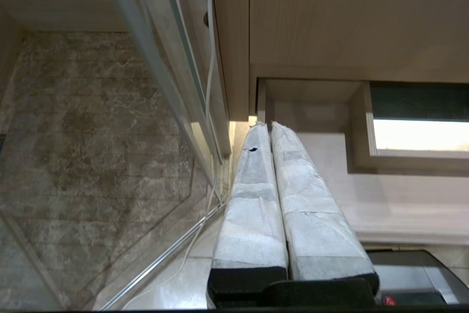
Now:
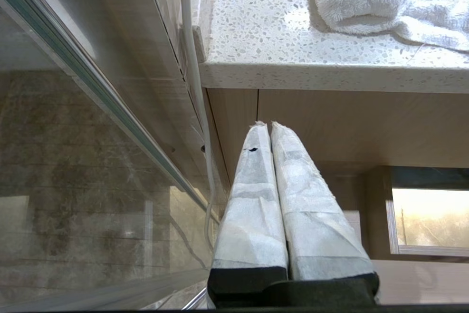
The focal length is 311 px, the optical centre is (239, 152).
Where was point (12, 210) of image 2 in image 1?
[26, 153]
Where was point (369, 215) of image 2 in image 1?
[354, 138]
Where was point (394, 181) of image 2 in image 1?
[376, 113]
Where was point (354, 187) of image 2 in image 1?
[338, 114]
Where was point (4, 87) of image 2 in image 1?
[17, 46]
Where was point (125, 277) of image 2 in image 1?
[130, 209]
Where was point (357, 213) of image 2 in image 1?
[342, 135]
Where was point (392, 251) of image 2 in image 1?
[370, 154]
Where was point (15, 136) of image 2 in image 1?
[28, 88]
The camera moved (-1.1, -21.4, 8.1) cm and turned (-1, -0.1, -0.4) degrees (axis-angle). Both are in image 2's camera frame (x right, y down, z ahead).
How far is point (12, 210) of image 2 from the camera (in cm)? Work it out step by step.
Same point in image 1: (26, 153)
Lens distortion: small
Corrected for the turn = (26, 153) rotated by (1, 0.1, 0.4) degrees = (27, 146)
Disparity in y = 146 − 210 = -64 px
Pixels from centre = 146 − 152 = -6 px
Depth = (focal length × move down − pixels from centre × move ahead) / disparity = (311 × (-21.4) − (-6) × 8.1) / (-64) = (-6655.4 − (-48.6)) / (-64) = -6606.8 / (-64) = 103.2 cm
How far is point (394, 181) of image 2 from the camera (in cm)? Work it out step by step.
Same point in image 1: (376, 113)
Lens distortion: small
Corrected for the turn = (376, 113) rotated by (1, 0.1, 0.4) degrees = (377, 108)
Disparity in y = 108 − 181 = -73 px
Pixels from centre = 108 − 152 = -44 px
Depth = (focal length × move down − pixels from centre × move ahead) / disparity = (311 × (-21.4) − (-44) × 8.1) / (-73) = (-6655.4 − (-356.4)) / (-73) = -6299 / (-73) = 86.3 cm
